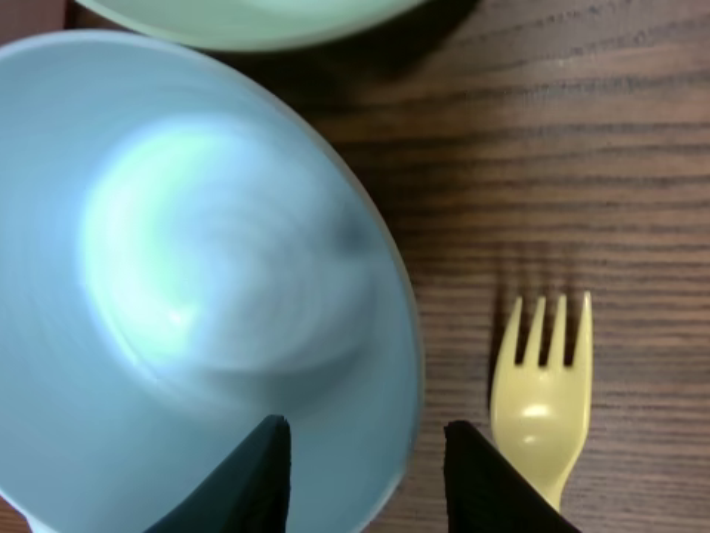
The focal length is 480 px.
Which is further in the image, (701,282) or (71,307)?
(71,307)

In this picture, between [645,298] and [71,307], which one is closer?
[645,298]

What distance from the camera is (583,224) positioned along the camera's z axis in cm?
11.8

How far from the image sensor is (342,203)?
12.3 centimetres

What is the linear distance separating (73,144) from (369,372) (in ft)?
0.302

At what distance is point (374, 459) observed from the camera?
0.106 m

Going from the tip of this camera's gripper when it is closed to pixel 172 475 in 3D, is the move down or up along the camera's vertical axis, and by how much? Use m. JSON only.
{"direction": "down", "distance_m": 0.025}

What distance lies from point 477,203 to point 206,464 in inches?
4.20

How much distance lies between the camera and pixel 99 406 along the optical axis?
14.1cm

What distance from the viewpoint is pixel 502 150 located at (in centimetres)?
11.8

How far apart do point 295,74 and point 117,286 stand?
8.2 cm

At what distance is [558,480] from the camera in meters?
0.129

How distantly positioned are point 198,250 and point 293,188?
35 mm

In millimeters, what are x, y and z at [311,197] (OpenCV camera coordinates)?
(-11, -18, 126)

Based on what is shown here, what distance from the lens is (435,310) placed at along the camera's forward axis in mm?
134

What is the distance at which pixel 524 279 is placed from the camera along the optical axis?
0.411 feet

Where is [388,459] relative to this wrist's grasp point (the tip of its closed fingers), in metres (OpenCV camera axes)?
(0.005, 0.006, 0.004)

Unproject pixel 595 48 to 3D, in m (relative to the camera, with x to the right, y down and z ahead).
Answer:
(0.055, -0.050, 0.107)

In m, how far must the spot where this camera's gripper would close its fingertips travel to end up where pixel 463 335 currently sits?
0.050

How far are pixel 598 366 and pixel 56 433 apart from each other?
147 mm

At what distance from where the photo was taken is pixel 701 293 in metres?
0.116

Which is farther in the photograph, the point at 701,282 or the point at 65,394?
the point at 65,394

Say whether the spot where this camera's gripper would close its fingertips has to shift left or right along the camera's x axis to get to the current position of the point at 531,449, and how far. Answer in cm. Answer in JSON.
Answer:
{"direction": "right", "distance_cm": 4.6}

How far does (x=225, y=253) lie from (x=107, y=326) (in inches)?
1.84

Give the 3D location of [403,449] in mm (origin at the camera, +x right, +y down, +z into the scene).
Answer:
(9, 35, 92)
